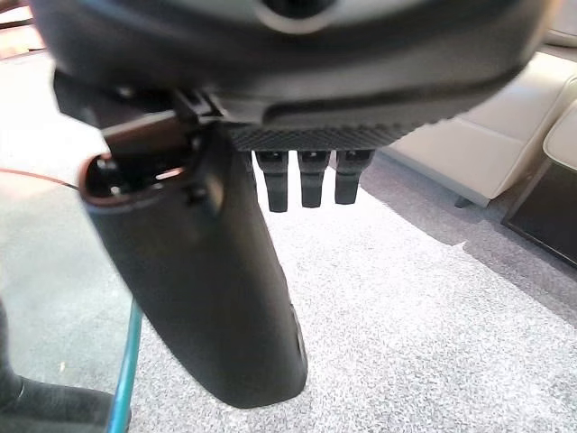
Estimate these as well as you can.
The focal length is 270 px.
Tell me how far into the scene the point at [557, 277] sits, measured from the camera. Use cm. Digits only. 57.0
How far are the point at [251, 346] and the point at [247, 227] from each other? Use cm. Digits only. 3.8
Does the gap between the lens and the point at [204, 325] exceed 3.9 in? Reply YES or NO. NO
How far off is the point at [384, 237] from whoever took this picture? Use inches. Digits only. 26.6
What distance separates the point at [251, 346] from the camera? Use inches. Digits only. 3.3
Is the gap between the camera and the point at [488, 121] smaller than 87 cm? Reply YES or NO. YES
